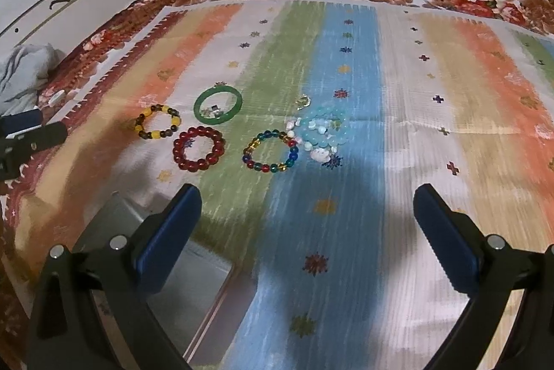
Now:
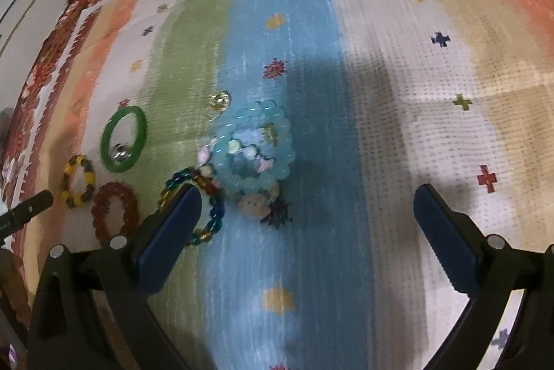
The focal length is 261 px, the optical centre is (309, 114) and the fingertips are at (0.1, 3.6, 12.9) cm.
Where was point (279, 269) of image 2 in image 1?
[330, 189]
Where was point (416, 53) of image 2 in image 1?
[422, 103]
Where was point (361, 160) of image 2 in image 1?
[384, 144]
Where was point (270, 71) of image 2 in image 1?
[338, 94]
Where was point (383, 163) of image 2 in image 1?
[396, 148]
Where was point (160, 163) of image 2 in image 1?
[251, 124]
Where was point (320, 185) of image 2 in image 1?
[360, 152]
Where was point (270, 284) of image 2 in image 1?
[322, 196]
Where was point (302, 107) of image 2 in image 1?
[356, 115]
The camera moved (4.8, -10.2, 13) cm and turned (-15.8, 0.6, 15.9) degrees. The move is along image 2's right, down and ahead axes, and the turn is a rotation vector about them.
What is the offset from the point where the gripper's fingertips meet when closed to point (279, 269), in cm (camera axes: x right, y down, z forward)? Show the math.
Same point in image 1: (330, 189)
Lens distortion: too large to triangulate
Depth by eye ~ 14.2 cm
Right of the camera ~ -1.9 cm
Down from the camera ~ 9.7 cm
From the fingertips = (right, down, depth) - fingertips = (-1.9, 9.7, 14.2) - (0.1, 3.6, 12.9) = (-2.0, 6.1, 1.3) cm
Would closing now pinch that exact spot? no
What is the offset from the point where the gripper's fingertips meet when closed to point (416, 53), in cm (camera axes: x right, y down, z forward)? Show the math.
Same point in image 1: (422, 103)
Lens distortion: small
With the camera's turn undone = (422, 103) rotated by (15.8, -0.6, -15.9) degrees = (408, -4)
Parallax in y = -4 - 53 = -57 px
Pixels from centre = -4 - 114 = -118 px
Depth = (focal length * move down - pixels from centre * move ahead) / parallax = (261 * (-10.2) - (-118) * 13) / (-57) = (-2662.2 - (-1534)) / (-57) = -1128.2 / (-57) = 19.8 cm
Right of the camera ~ 8.8 cm
Down from the camera ~ -5.0 cm
From the fingertips = (right, down, depth) - fingertips = (8.8, -5.0, 19.8) - (0.1, 3.6, 12.9) = (8.7, -8.6, 6.9) cm
Would closing now pinch that exact spot? no
